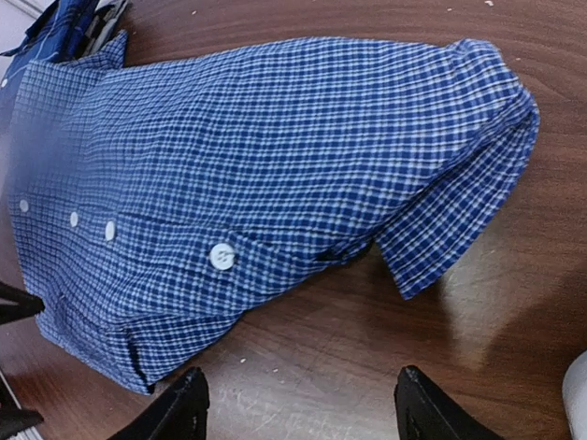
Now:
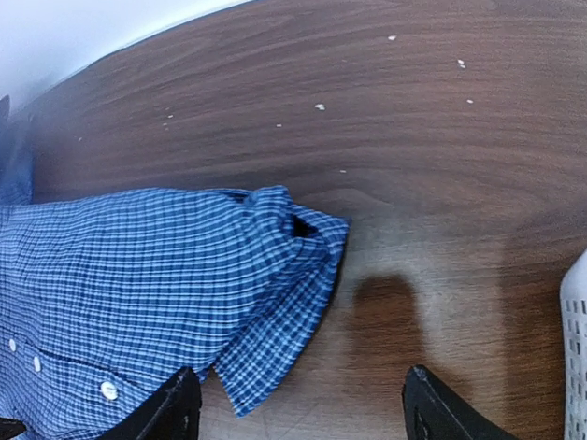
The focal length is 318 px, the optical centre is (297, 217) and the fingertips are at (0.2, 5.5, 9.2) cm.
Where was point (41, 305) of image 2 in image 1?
[131, 161]
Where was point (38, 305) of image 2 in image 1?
[127, 160]
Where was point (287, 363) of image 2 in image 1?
[475, 231]
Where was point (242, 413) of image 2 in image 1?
[412, 292]
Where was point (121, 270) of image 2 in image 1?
[261, 113]
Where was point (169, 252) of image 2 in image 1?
[337, 95]
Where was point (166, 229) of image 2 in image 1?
[333, 73]
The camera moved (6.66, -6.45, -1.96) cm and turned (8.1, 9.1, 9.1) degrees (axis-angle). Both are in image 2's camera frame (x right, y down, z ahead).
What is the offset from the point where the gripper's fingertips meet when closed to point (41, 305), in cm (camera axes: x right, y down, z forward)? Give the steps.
Same point in image 1: (131, 161)
Lens distortion: too large to triangulate
Depth ≈ 19.3 cm
Right of the camera ≈ -20.9 cm
Down from the camera ≈ 7.2 cm
Offset = (right, down, depth) - fingertips = (-20.9, 7.2, 19.3) - (0.2, 5.5, 9.2) = (-21.1, 1.7, 10.1) cm
Between the fingers? no
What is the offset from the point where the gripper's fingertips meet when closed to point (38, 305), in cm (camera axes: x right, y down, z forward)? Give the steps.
Same point in image 1: (127, 160)
Lens distortion: too large to triangulate
Depth ≈ 19.5 cm
Right of the camera ≈ -21.4 cm
Down from the camera ≈ 7.2 cm
Offset = (right, down, depth) - fingertips = (-21.4, 7.2, 19.5) - (0.2, 5.5, 9.2) = (-21.6, 1.7, 10.3) cm
Between the fingers? no
